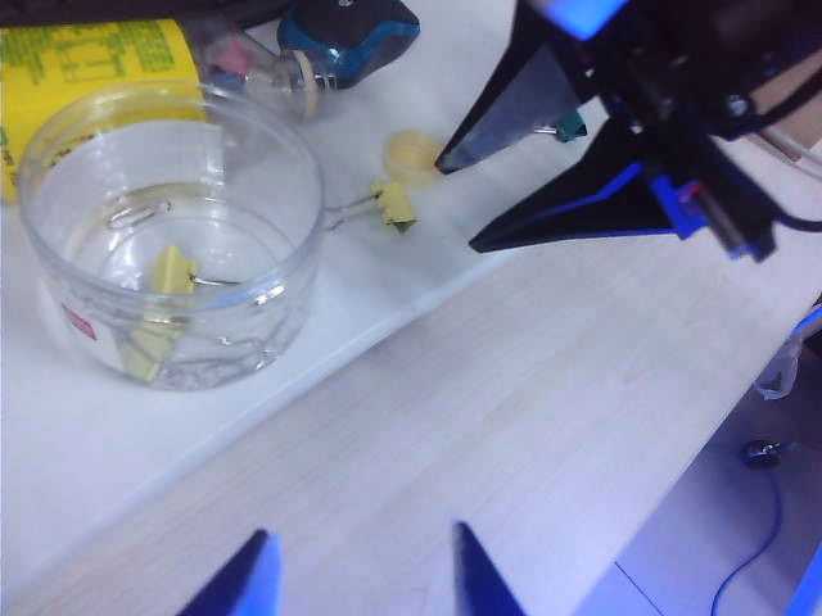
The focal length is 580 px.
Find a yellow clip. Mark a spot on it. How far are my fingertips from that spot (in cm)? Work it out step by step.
Where the fingertips would meet: pixel (364, 543), depth ≈ 9.5 cm
Yellow clip: pixel (392, 199), depth ≈ 29.3 cm
Ahead = object depth − fingertip depth = 29.3 − 9.5 = 19.8 cm
Right of the fingertips ≈ -0.6 cm
Down from the fingertips ≈ -9.3 cm
Straight-line distance = √(ahead² + right² + down²) = √(19.8² + (-0.6)² + (-9.3)²) = 21.9 cm
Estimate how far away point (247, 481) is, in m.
0.27
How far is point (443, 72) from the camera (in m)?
0.37
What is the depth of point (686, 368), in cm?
37.4
